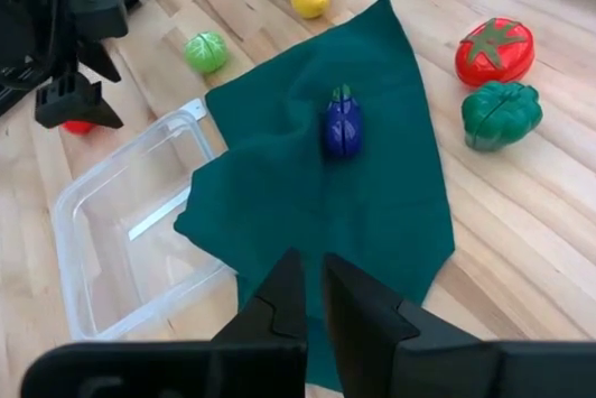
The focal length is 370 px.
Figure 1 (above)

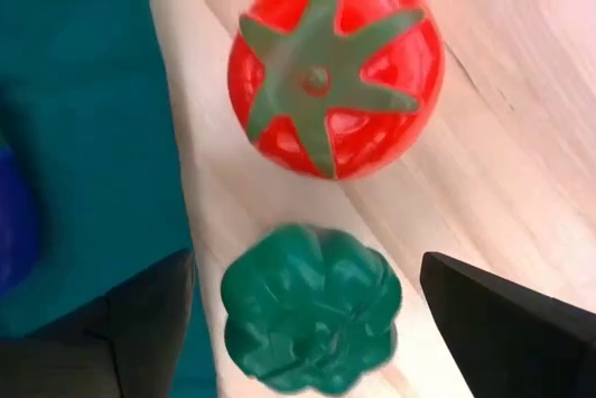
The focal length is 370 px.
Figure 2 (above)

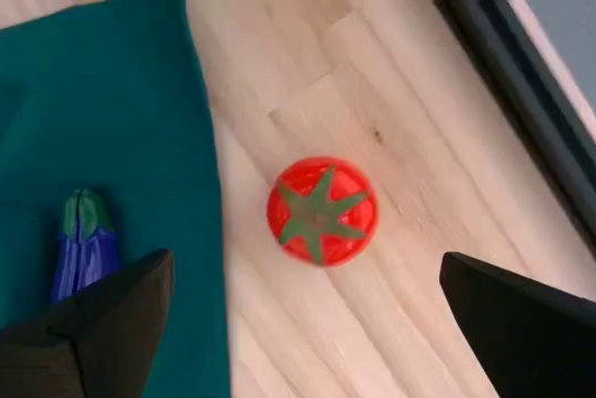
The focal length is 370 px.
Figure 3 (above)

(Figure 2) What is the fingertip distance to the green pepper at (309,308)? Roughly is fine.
2 centimetres.
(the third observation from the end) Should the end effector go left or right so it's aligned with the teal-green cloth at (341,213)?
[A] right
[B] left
A
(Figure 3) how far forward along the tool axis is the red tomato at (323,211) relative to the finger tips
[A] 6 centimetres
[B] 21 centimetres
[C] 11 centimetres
A
